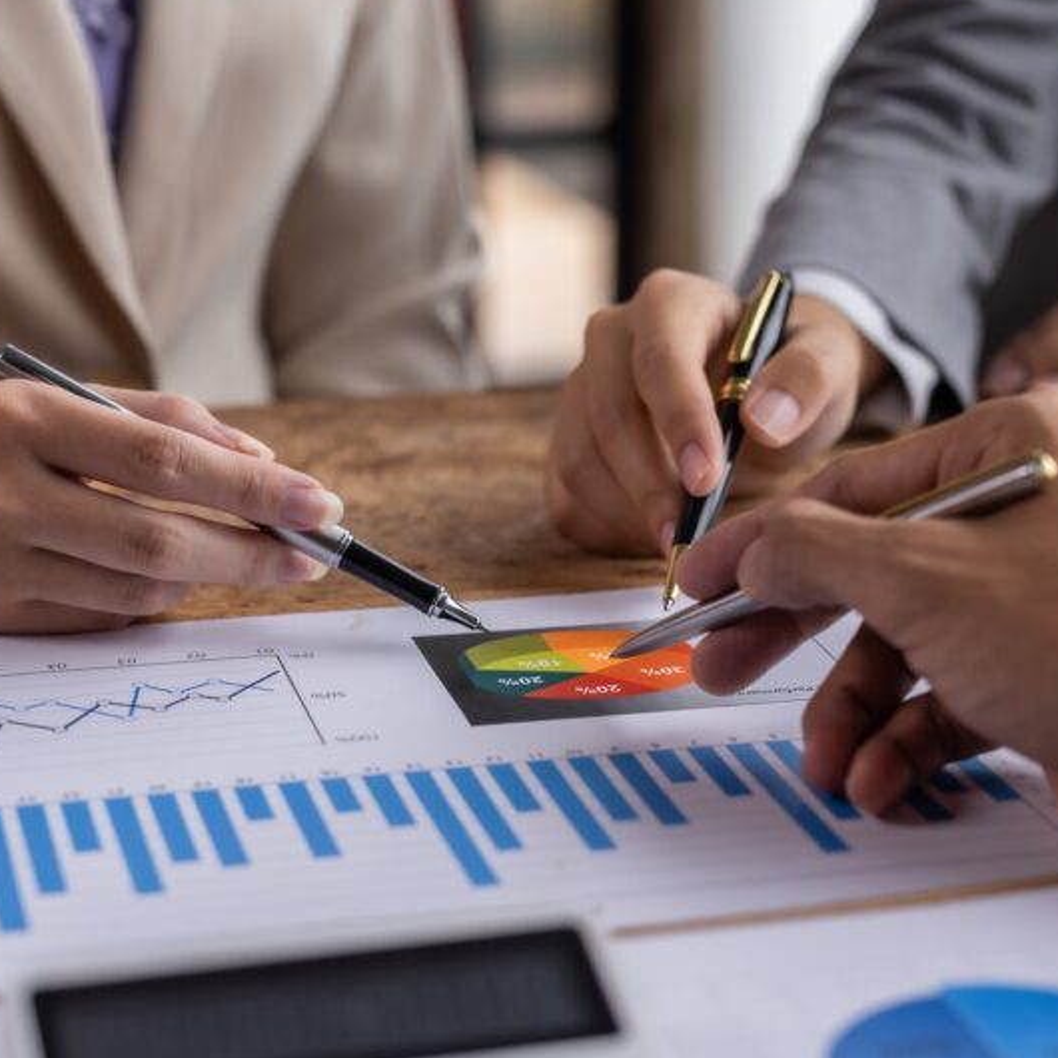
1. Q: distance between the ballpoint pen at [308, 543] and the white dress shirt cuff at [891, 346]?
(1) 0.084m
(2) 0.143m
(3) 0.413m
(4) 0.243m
4
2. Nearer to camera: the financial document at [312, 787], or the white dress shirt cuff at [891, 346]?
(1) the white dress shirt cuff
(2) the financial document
2
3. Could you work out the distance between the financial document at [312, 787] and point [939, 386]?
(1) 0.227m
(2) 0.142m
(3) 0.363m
3
